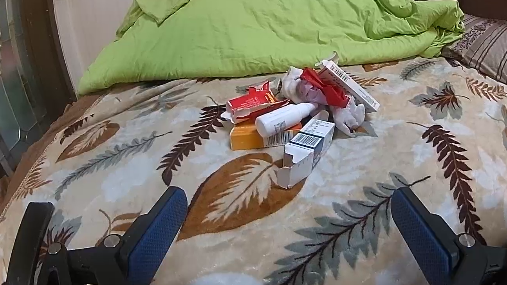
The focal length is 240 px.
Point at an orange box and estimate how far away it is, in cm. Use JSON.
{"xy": [251, 138], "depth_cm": 33.7}
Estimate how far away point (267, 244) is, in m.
0.199
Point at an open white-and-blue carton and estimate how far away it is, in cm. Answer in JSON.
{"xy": [308, 150], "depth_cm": 27.0}
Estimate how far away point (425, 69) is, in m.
0.580
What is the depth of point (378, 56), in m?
0.635
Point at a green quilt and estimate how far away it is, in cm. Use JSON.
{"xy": [271, 15], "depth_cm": 66.6}
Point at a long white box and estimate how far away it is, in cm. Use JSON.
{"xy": [353, 85], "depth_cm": 36.3}
